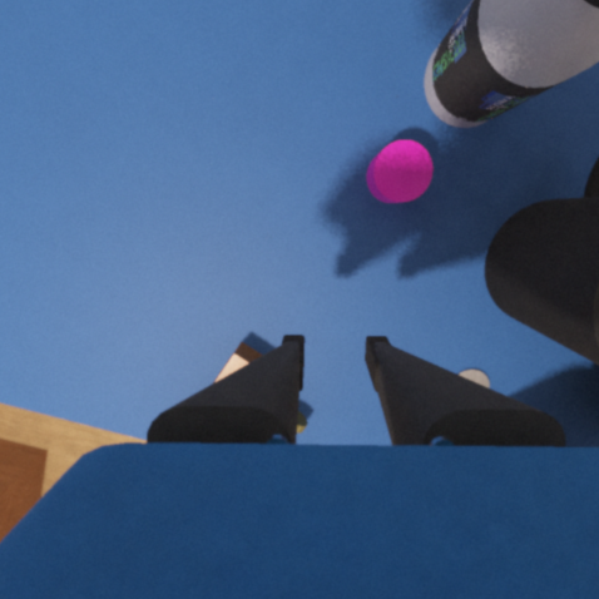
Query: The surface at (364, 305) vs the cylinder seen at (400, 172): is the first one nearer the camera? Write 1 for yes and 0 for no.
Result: 0
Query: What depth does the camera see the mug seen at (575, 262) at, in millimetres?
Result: 152 mm
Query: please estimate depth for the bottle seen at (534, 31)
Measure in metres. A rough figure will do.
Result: 0.12 m
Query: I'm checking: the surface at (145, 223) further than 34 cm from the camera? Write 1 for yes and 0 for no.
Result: 0
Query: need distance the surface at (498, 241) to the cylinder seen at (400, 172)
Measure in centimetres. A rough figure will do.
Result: 8 cm
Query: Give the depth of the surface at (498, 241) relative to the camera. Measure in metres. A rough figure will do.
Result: 0.22 m
